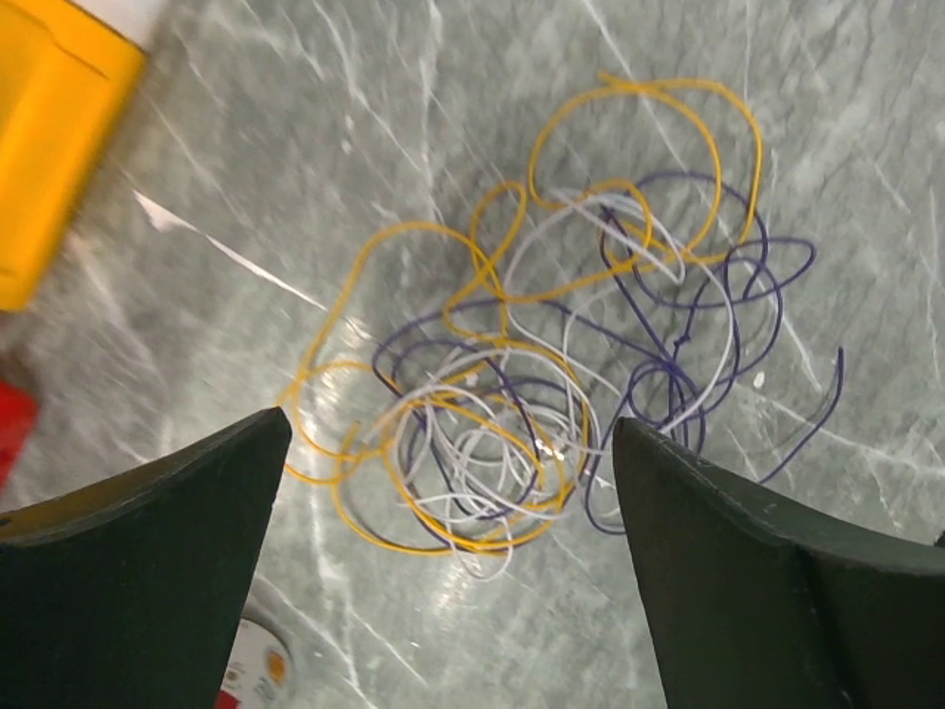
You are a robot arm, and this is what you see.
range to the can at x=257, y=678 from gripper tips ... 8 in
